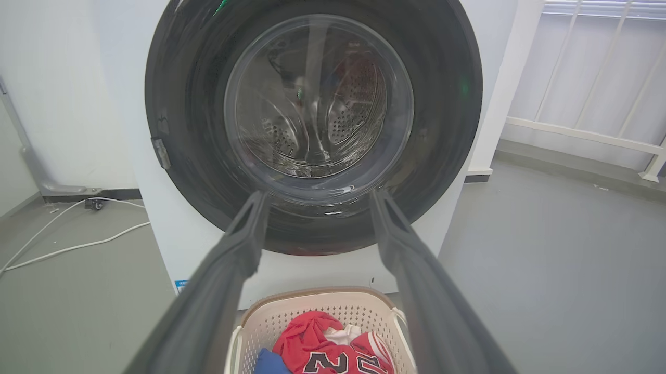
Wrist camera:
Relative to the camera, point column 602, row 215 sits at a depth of 105.1 centimetres.
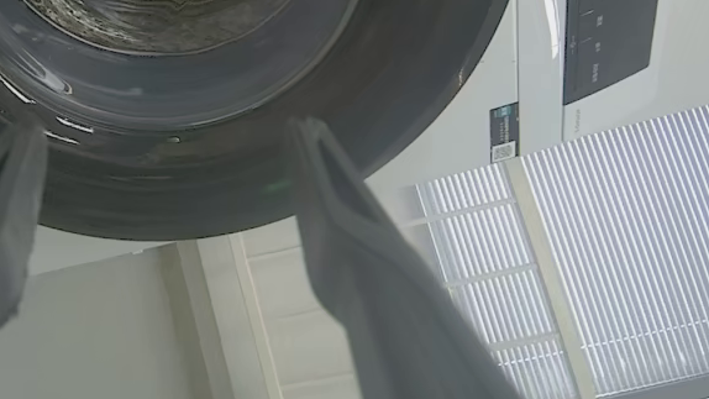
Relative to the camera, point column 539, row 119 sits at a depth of 60.2 centimetres.
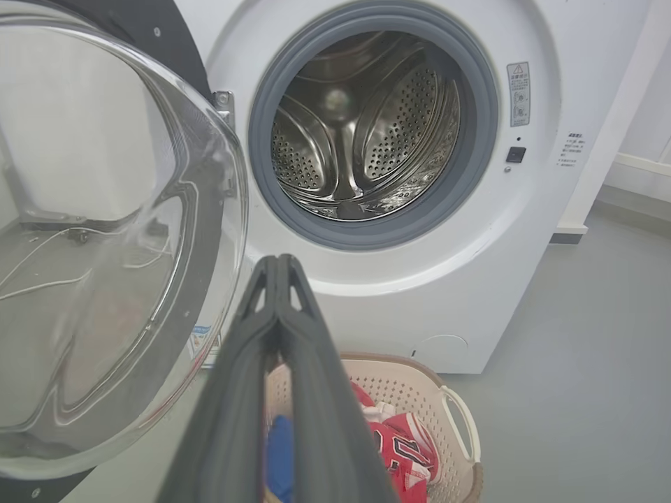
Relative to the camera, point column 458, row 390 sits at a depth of 74.5 centimetres.
